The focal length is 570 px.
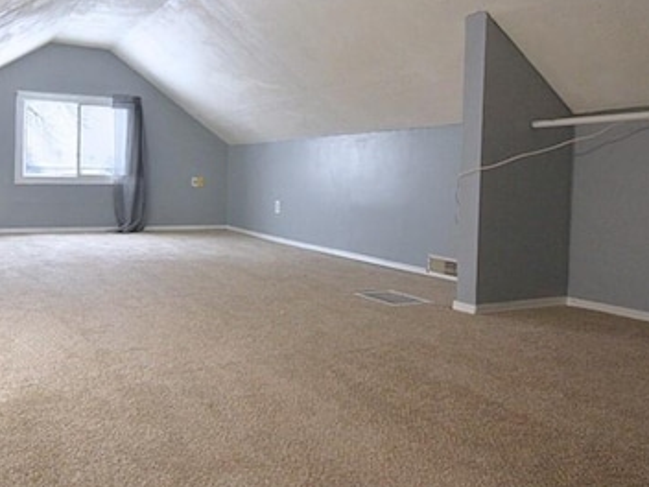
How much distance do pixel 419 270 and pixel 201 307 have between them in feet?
6.96

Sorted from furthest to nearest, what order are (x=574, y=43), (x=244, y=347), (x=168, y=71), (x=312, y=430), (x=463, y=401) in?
(x=168, y=71), (x=574, y=43), (x=244, y=347), (x=463, y=401), (x=312, y=430)

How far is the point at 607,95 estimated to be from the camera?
353cm

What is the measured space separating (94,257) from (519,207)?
3.42 meters

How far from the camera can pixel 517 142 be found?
141 inches

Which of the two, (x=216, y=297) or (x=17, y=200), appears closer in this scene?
(x=216, y=297)

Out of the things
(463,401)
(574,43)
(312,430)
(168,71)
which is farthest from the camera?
(168,71)

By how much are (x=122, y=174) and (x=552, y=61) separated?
16.8 ft

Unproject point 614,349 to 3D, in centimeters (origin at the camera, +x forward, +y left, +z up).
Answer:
(289, -127, -46)

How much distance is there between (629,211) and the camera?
3.65 m

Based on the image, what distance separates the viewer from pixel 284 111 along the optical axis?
5772mm

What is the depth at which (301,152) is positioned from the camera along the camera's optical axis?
20.5ft

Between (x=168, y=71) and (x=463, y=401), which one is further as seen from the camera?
(x=168, y=71)

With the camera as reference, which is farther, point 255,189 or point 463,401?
point 255,189

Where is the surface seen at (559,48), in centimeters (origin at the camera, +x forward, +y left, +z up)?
(334, -127, 109)

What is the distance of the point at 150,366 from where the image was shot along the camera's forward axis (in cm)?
219

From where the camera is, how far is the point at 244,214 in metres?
7.37

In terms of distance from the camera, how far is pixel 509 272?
143 inches

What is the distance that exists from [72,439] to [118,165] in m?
5.84

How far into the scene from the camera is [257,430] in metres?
1.71

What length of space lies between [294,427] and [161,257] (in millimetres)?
3601

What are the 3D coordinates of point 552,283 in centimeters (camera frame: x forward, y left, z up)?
(388, -137, -22)

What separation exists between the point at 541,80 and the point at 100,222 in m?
5.33
